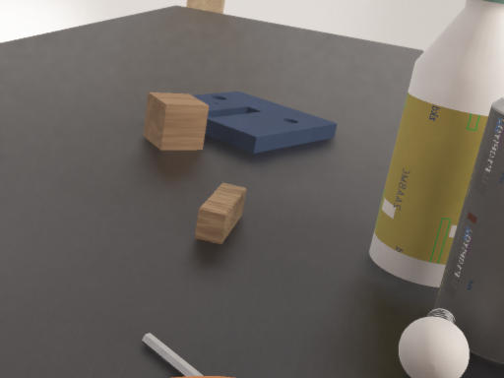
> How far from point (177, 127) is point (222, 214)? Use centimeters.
19 cm
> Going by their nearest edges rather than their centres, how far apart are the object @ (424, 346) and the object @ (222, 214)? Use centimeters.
13 cm
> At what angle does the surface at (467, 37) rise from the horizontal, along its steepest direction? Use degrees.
61°
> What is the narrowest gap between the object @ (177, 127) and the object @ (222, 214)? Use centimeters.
13 cm
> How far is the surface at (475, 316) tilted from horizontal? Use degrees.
90°
